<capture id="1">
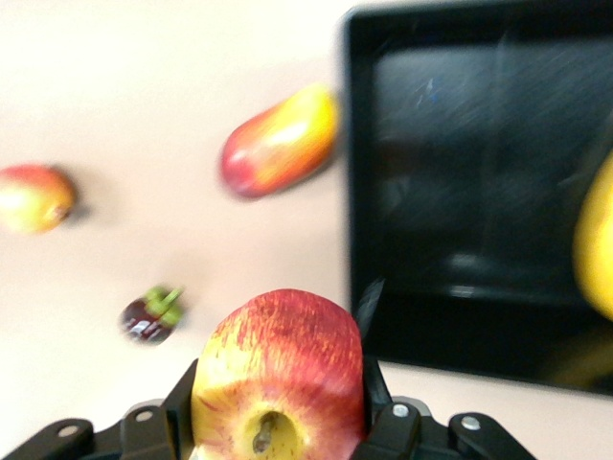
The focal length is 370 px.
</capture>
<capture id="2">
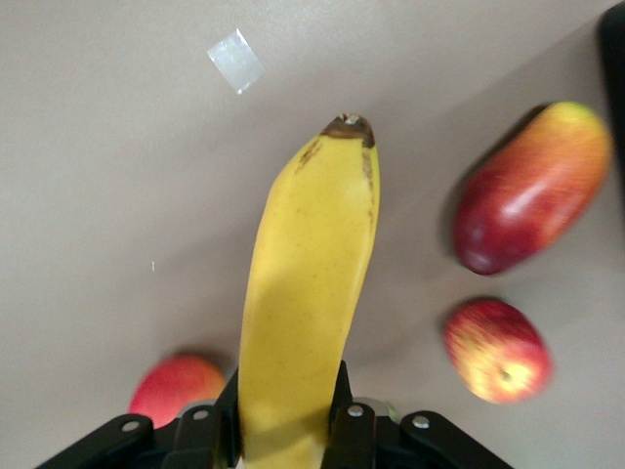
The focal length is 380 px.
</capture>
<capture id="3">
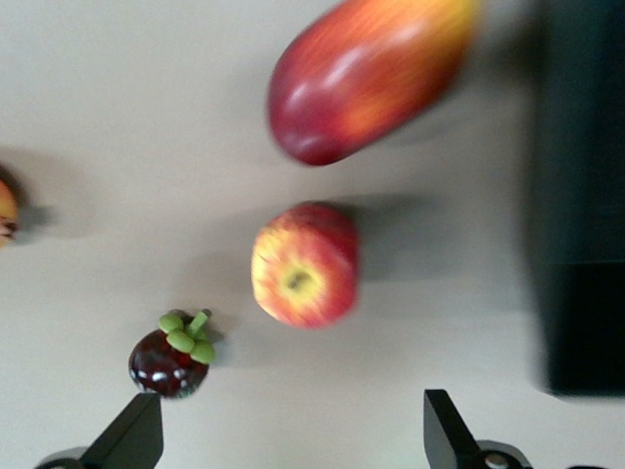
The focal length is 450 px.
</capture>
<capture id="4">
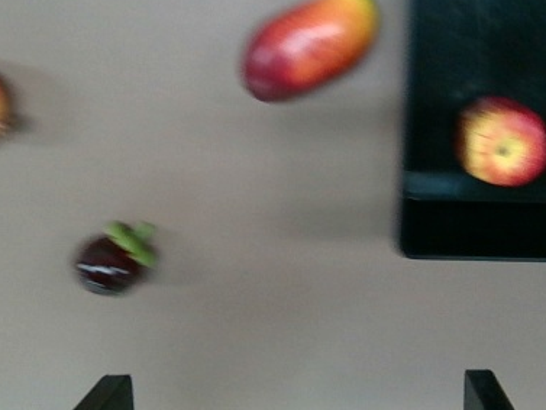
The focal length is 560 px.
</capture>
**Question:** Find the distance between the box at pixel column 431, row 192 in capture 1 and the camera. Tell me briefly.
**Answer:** Maybe 32.1 centimeters.

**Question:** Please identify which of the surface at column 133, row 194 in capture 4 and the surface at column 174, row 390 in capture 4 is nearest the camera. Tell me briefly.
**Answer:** That would be the surface at column 133, row 194 in capture 4.

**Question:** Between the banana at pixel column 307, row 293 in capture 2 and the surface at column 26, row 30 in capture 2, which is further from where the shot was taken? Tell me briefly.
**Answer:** The surface at column 26, row 30 in capture 2 sits farther back.

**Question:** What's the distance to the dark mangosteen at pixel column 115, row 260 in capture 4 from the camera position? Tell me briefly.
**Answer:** Close to 52.3 centimeters.

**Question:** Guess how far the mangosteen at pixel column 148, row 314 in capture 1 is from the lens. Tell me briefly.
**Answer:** Maybe 42.4 centimeters.

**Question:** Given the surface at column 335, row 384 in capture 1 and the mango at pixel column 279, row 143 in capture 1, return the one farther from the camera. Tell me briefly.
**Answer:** Probably the mango at pixel column 279, row 143 in capture 1.

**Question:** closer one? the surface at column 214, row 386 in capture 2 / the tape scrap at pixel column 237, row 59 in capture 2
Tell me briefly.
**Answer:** That's the tape scrap at pixel column 237, row 59 in capture 2.

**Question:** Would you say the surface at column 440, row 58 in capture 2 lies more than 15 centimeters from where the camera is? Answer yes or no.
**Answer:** yes

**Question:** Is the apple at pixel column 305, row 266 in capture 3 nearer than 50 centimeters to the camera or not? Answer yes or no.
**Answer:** yes

